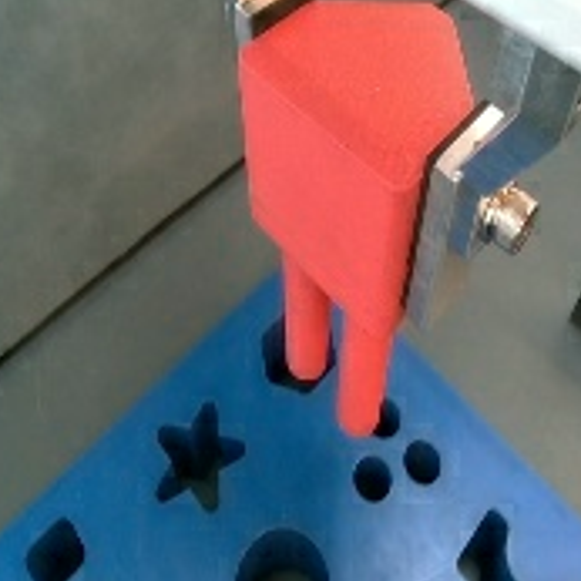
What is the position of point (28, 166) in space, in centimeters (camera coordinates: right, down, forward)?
(-17.2, -6.1, 35.6)

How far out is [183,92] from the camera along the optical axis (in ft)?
1.340

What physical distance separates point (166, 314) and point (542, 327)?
0.260 m

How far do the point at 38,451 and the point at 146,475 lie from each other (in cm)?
10.3

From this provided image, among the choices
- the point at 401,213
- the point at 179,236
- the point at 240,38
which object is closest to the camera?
the point at 401,213

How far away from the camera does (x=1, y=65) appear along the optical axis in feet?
1.139

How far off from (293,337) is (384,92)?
0.086 m

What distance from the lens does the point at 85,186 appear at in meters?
0.374

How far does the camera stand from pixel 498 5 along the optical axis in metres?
0.074

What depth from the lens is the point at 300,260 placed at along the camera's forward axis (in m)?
0.154

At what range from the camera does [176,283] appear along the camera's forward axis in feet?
1.250

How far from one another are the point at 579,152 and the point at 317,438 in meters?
0.323

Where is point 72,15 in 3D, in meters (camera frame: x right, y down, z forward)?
(-0.148, -0.140, 0.368)

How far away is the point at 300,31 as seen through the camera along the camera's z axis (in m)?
0.142

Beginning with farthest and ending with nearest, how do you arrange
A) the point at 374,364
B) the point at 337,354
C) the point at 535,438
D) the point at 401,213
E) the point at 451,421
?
the point at 535,438, the point at 337,354, the point at 451,421, the point at 374,364, the point at 401,213

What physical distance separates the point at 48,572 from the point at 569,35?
27.3cm

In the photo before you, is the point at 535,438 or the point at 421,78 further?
the point at 535,438

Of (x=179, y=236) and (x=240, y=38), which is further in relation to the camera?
(x=179, y=236)

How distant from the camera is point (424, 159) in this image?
11.8cm

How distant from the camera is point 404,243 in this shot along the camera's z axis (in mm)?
124

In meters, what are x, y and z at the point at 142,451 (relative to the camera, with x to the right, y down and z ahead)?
(-0.074, 0.061, 0.266)

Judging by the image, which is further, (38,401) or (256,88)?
(38,401)

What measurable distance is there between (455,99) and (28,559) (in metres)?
0.235
